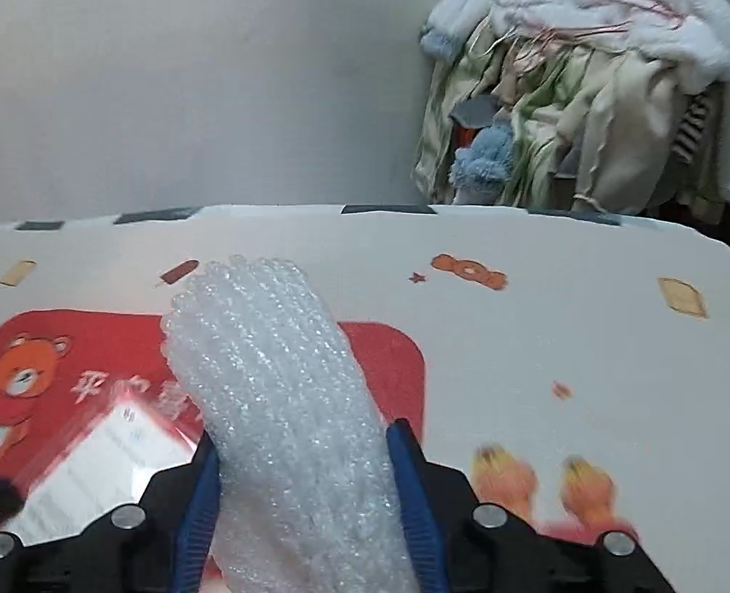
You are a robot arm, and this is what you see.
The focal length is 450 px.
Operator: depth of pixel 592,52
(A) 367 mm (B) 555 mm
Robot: B
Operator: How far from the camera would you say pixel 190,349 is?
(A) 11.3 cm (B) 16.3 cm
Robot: A
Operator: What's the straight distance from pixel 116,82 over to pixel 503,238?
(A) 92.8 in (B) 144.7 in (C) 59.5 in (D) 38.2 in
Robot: D
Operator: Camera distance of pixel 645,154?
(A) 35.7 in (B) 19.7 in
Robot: B
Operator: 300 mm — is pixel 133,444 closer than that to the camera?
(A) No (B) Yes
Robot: B
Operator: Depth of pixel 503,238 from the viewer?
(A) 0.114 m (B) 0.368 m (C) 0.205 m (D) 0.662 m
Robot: B
